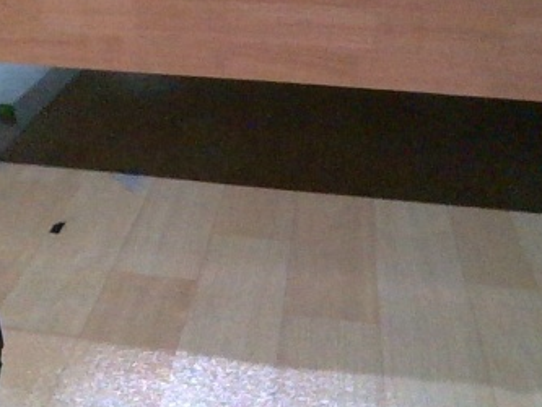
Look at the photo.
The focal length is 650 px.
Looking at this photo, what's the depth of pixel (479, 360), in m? I'd estimate 0.843 m.
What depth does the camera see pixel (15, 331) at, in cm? The camera is 83.9 cm from pixel (15, 331).
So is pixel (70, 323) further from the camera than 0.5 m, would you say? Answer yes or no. yes
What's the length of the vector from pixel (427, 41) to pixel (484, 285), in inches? 14.1 in
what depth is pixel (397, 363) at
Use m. Depth: 0.834 m.
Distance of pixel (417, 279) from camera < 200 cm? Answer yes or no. yes
